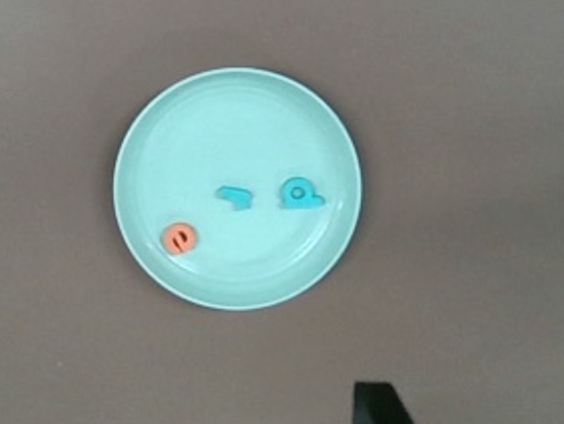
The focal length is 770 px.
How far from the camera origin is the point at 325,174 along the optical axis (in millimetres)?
643

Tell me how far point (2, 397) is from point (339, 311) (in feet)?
0.992

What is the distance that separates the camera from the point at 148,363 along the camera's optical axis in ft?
2.220

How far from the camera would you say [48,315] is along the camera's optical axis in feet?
2.160

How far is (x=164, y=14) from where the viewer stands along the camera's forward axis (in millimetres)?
604

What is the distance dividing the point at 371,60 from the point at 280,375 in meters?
0.279

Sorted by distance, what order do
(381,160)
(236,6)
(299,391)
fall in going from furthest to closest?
(299,391) → (381,160) → (236,6)

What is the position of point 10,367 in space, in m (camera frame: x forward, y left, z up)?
(0.667, 0.237, -0.136)

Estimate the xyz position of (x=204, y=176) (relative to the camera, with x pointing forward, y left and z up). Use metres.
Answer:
(0.637, 0.065, 0.030)

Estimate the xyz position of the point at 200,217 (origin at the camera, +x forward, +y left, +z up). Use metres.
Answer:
(0.645, 0.069, -0.004)

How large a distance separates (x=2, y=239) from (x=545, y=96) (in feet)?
1.523

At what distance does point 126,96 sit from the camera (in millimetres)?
618

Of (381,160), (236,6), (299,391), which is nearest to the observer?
(236,6)

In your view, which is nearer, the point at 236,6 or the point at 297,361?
the point at 236,6

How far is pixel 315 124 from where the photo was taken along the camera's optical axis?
0.629 metres

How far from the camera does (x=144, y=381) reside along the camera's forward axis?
0.680 metres

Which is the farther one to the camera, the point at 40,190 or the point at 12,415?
the point at 12,415

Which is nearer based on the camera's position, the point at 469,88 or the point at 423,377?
the point at 469,88

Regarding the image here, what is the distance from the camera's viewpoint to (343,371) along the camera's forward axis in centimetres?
69.3

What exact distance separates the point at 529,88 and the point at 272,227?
0.780ft

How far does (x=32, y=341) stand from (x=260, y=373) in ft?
0.650

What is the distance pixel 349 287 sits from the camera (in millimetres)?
675

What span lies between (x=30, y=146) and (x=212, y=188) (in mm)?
155
